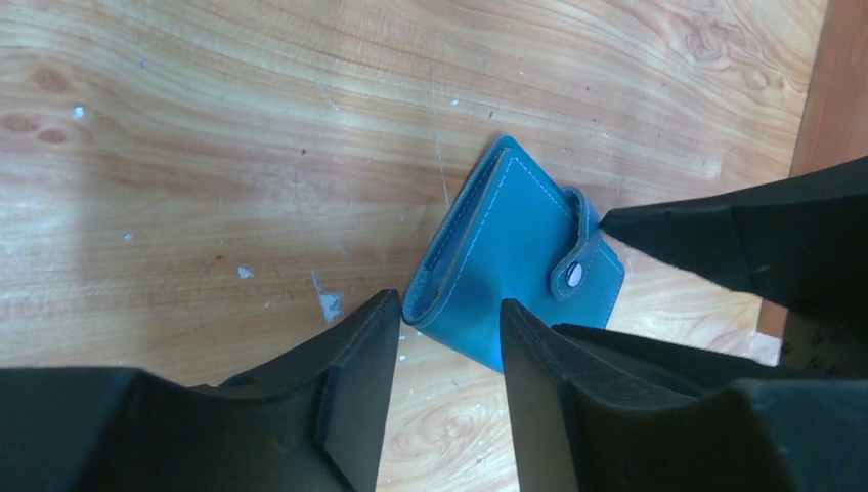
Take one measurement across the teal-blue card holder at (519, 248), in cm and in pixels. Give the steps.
Actual size ~ 8.1 cm
Edge pixels: (474, 359), (573, 188)
Size in pixels = sqrt((573 - 474)**2 + (359 - 188)**2) = 198 px
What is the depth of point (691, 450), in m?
0.036
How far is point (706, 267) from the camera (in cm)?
17.2
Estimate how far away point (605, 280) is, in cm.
20.1
